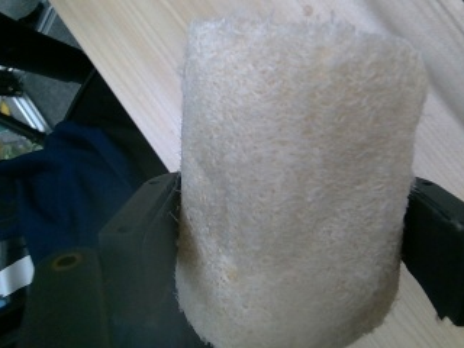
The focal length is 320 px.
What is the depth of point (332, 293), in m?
0.075
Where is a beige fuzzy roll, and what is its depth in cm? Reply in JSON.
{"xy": [306, 90], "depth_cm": 6.1}
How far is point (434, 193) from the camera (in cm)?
8.4
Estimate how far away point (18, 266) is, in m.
0.326
